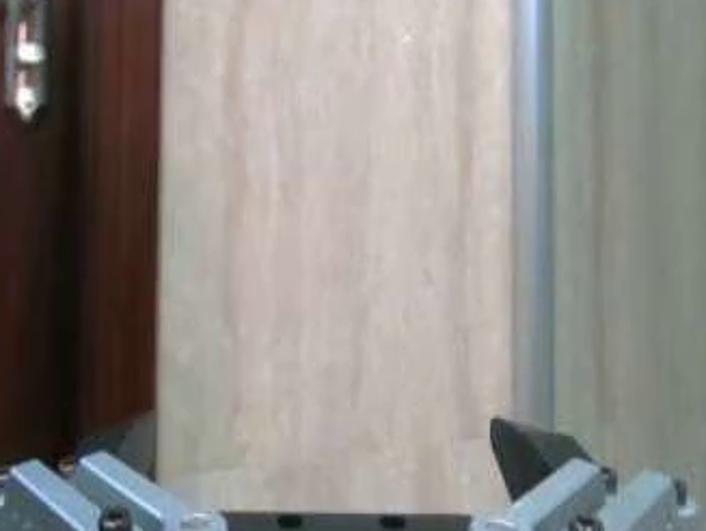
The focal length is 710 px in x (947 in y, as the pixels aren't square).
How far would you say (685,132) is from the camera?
1161 millimetres

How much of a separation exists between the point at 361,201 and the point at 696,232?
64.0cm

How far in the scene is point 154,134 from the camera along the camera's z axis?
2.262 feet

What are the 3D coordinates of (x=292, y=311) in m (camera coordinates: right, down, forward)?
(-0.069, 0.037, 0.789)

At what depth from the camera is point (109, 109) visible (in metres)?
0.674

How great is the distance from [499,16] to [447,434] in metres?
0.420

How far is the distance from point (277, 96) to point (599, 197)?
1.685 ft

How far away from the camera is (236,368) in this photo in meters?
0.757

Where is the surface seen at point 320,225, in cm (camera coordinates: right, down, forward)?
(-3.9, -3.6, 80.6)

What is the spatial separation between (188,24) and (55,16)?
0.159 m

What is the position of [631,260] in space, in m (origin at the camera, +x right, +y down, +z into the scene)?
(0.412, -0.009, 1.081)

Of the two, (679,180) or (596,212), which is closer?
(596,212)

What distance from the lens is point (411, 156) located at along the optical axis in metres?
0.870

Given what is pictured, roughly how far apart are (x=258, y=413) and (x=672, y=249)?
2.365 ft

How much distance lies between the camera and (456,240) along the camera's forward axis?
0.905 m

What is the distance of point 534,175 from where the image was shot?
937 mm

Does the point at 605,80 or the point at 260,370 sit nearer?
the point at 260,370

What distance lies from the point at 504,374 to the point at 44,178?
23.68 inches

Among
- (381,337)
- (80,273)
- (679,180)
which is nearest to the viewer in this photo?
(80,273)

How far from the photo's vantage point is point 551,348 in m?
0.943

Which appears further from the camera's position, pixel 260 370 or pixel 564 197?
pixel 564 197

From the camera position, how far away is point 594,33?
40.66 inches

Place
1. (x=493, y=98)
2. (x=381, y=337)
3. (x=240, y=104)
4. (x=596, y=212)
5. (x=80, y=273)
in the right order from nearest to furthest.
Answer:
(x=80, y=273) → (x=240, y=104) → (x=381, y=337) → (x=493, y=98) → (x=596, y=212)
